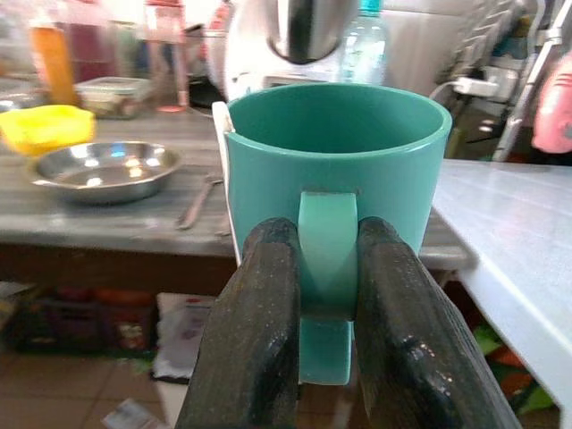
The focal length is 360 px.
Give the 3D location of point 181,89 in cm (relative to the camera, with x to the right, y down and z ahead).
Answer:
(-23.4, -26.7, 81.3)

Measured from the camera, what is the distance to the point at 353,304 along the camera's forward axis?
80mm

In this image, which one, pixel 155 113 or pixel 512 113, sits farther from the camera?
pixel 155 113

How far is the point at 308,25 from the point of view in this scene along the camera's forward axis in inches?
26.17

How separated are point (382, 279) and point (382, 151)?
3.7 centimetres

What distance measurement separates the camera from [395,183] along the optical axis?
98mm

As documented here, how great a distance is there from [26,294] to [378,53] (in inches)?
41.78

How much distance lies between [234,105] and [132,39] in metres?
0.90

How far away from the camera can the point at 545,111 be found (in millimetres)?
545

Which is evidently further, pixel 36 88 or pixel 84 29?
pixel 84 29

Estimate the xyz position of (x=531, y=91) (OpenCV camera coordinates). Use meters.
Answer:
(0.402, -0.192, 0.592)

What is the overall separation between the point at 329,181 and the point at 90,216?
13.27 inches

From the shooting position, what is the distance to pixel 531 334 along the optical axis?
0.28m

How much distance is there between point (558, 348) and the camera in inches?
10.14

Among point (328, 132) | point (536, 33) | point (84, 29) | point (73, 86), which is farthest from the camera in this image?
point (84, 29)

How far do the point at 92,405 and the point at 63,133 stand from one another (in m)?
0.80

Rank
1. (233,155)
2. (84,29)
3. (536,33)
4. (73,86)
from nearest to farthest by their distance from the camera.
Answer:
(233,155) → (536,33) → (73,86) → (84,29)

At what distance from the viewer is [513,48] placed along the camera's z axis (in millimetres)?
704

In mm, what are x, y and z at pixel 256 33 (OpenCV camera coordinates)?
(-59, -356, 736)

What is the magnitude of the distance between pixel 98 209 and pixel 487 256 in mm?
389

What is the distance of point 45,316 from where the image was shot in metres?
1.02

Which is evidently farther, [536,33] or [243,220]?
[536,33]

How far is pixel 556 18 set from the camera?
0.55 meters
